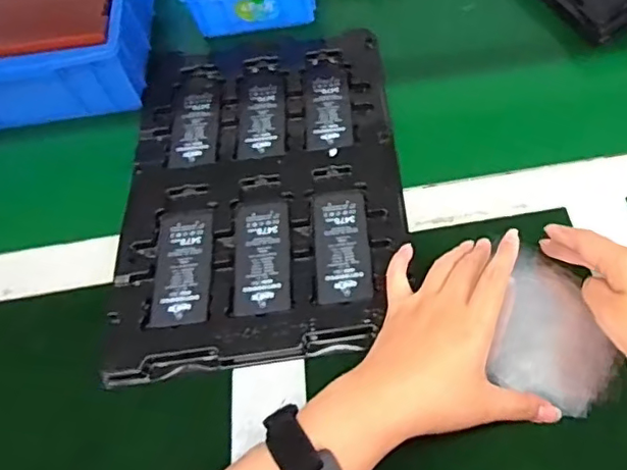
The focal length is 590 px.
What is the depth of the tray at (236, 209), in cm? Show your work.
Endpoints: (254, 41), (254, 366)
Actual span ≈ 29.1 cm
Apparent span = 366 − 41 = 325 px
Distance = focal length × actual span ÷ apparent span = 590 × 29.1 ÷ 325 = 52.8 cm
